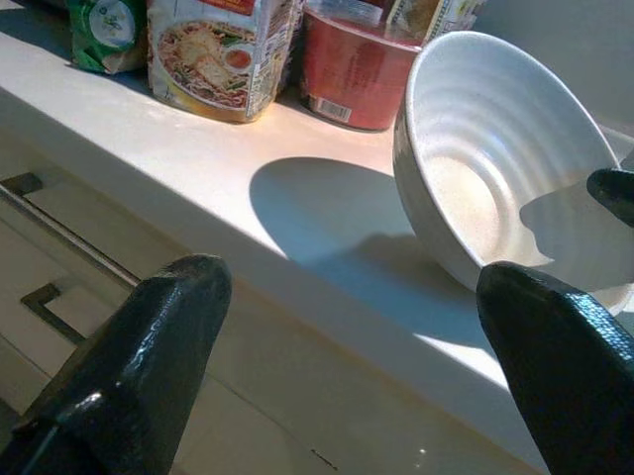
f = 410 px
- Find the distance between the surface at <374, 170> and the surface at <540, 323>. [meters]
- approximately 0.263 m
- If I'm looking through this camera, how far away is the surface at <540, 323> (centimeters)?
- approximately 7.7 cm
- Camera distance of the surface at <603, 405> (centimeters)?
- approximately 6.3 cm
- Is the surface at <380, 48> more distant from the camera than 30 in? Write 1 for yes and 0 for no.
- 0
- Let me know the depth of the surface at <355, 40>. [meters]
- approximately 0.340 m
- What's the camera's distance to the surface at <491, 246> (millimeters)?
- approximately 251 mm
